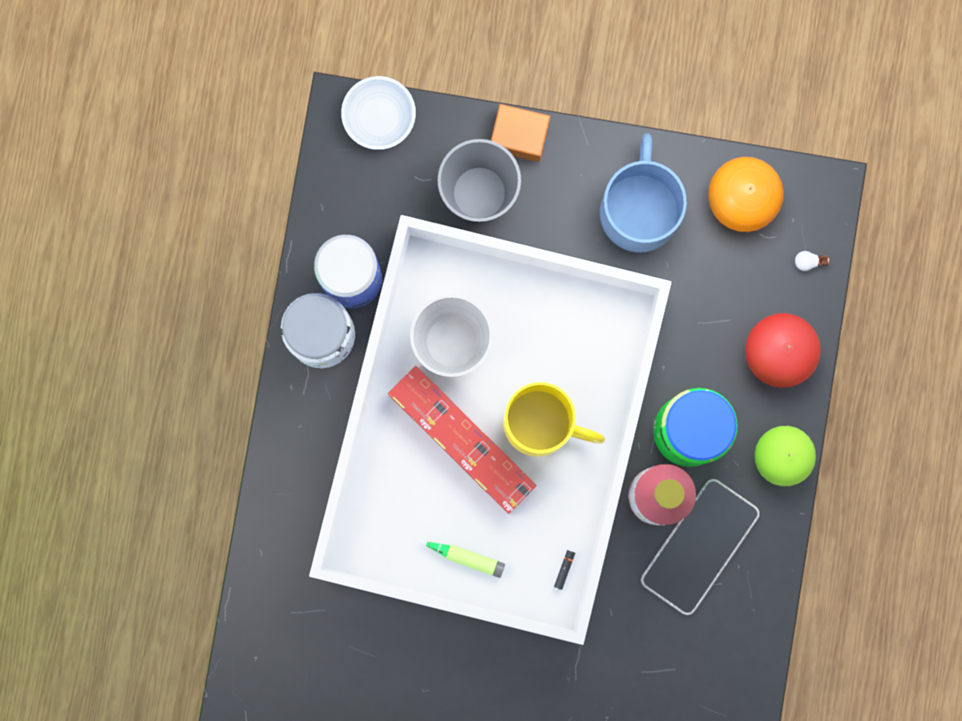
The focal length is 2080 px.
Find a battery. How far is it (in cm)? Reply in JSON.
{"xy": [564, 569], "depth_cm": 228.0}
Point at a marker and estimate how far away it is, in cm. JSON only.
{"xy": [467, 558], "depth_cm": 227.5}
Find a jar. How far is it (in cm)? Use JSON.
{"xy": [695, 428], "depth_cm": 217.3}
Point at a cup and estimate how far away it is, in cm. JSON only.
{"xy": [478, 179], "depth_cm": 232.5}
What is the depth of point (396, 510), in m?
2.296
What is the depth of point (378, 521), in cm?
229.5
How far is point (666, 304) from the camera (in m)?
2.318
